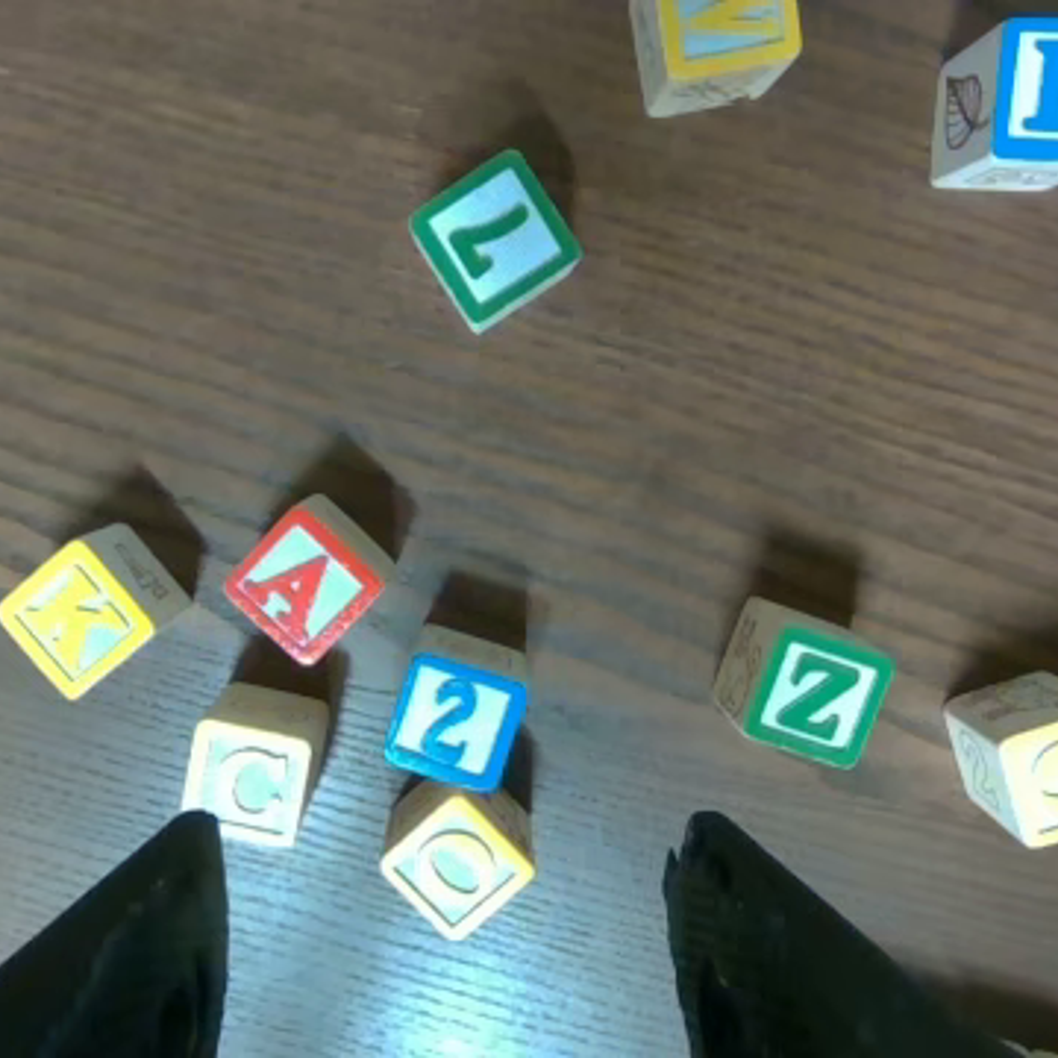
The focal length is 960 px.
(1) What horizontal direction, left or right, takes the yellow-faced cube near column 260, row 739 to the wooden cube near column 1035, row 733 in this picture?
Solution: Right
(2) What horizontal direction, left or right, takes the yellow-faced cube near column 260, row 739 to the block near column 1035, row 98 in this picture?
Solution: Right
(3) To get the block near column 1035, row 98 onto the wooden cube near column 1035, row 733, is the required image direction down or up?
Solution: Down
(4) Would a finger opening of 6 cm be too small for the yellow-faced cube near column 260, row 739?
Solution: No
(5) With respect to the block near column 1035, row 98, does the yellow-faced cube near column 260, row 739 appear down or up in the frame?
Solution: Down
